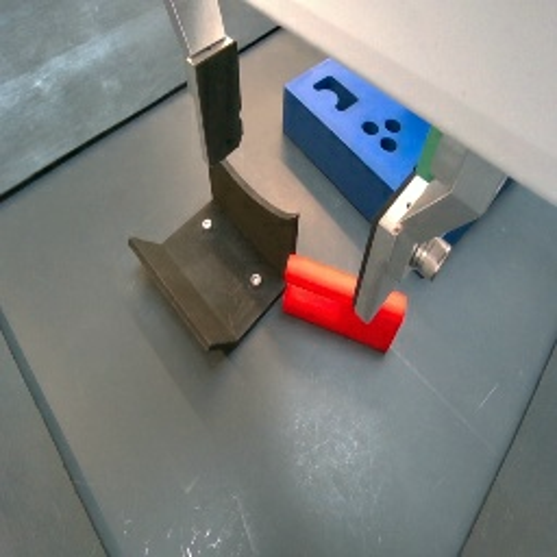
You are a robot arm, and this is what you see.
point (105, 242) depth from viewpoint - 362 millimetres
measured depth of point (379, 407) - 289 millimetres
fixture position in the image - (227, 262)
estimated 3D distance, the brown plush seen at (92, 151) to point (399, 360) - not in the image
